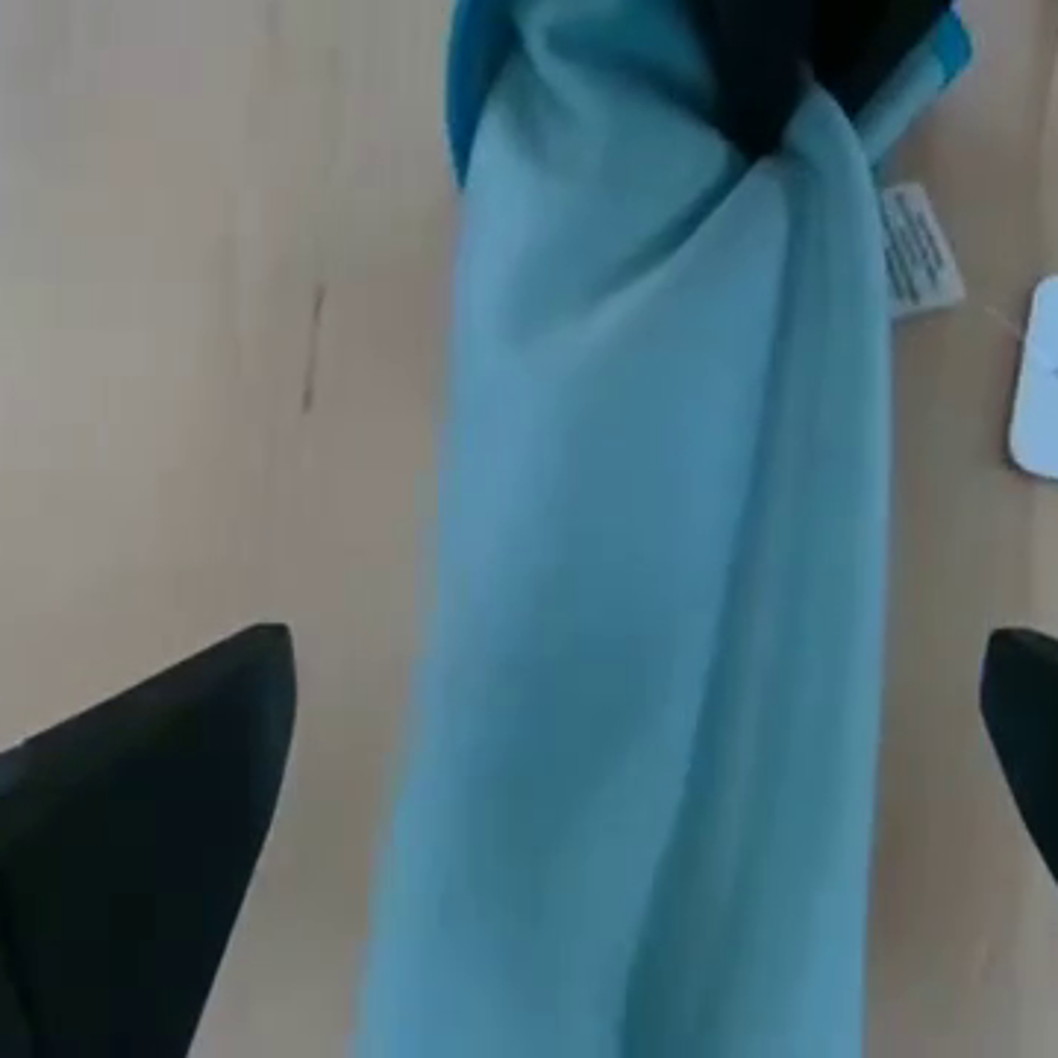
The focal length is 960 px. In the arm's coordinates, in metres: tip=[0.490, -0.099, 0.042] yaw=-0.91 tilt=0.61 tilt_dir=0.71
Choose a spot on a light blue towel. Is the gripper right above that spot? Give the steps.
Light blue towel: pixel (627, 868)
Where the gripper would land: (606, 709)
Gap right in the picture ≈ 0.003 m
Gap up in the picture ≈ -0.021 m
Picture right, in the arm's axes = (cos(yaw), sin(yaw)) = (cos(-0.91), sin(-0.91)) = (0.614, -0.790)
Picture up, in the arm's axes = (-sin(yaw), cos(yaw)) = (0.790, 0.614)
Move = gap right × picture right + gap up × picture up = 0.003 × (0.614, -0.790) + (-0.021) × (0.790, 0.614) = (-0.015, -0.015) m
Target = tip + move = (0.490, -0.099) + (-0.015, -0.015) = (0.475, -0.114) m
Distance to move = √((-0.015)² + (-0.015)²) = 0.021 m
Lined up (within 0.02 m)? 0.021 ≥ 0.02, so no
